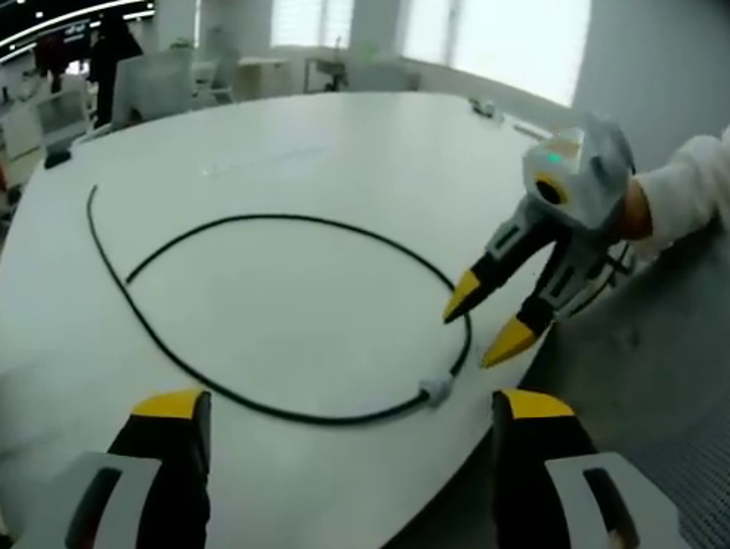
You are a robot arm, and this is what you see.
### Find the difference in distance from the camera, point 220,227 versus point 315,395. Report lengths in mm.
152 mm.

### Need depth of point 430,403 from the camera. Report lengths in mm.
252 mm.

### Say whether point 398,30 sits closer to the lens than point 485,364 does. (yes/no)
No.

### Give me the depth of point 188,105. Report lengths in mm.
1089 mm.

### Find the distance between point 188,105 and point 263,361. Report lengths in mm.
1360 mm.

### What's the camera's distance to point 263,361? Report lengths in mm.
260 mm.

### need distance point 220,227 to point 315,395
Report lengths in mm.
275 mm.

